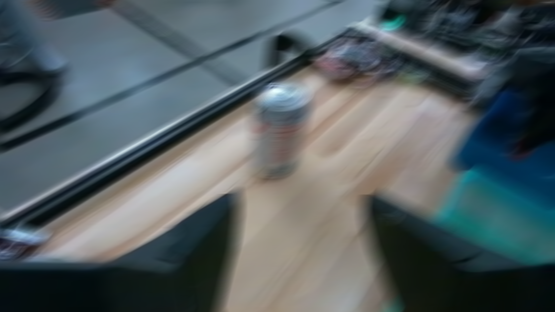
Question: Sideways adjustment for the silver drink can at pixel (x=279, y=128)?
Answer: left 0.4 inches

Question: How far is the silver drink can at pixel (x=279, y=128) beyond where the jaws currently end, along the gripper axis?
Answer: about 8.7 inches

